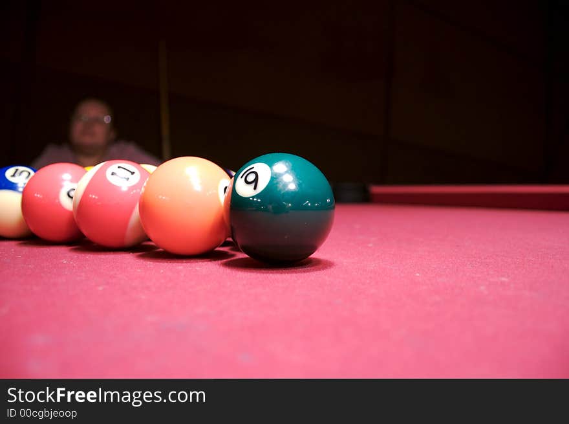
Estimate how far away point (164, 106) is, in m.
1.079
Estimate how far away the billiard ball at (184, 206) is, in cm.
39.9
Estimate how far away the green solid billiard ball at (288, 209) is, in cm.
37.6
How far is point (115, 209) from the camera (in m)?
0.423
